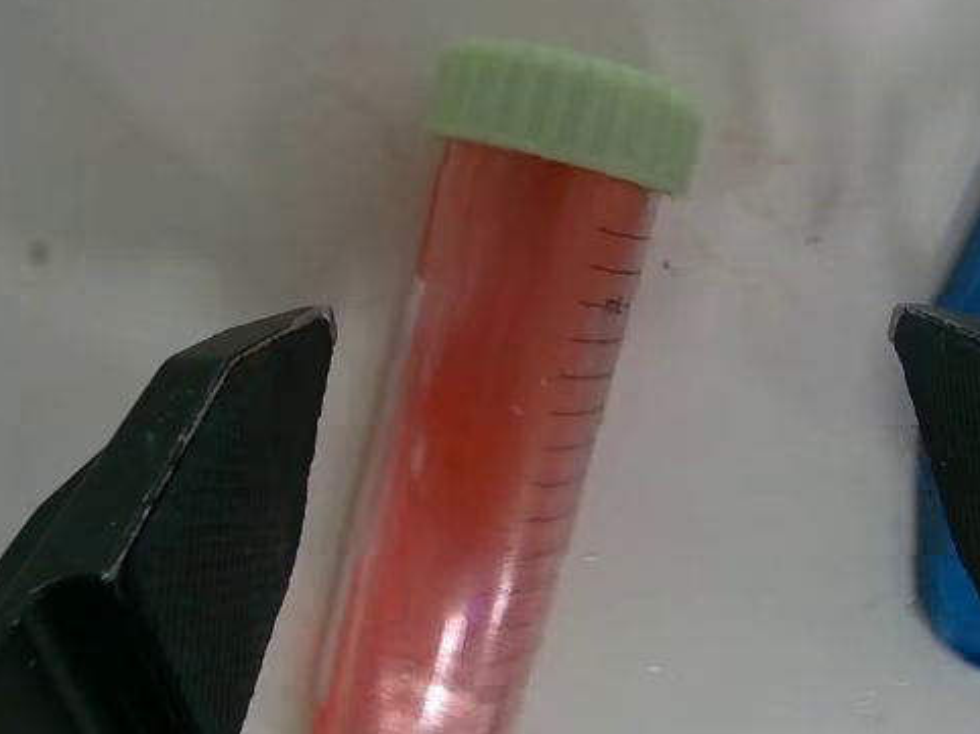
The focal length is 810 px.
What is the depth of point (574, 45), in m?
0.106
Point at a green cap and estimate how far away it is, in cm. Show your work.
Location: (543, 100)
Edge pixels: (555, 160), (582, 56)
Size in pixels = √((582 - 555)² + (160 - 56)²) = 107 px
True size ≈ 1.2 cm
Distance = focal length × true size / size in pixels = 810 × 1.2 / 107 = 9.1 cm
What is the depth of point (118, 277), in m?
0.096
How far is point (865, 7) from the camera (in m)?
0.116
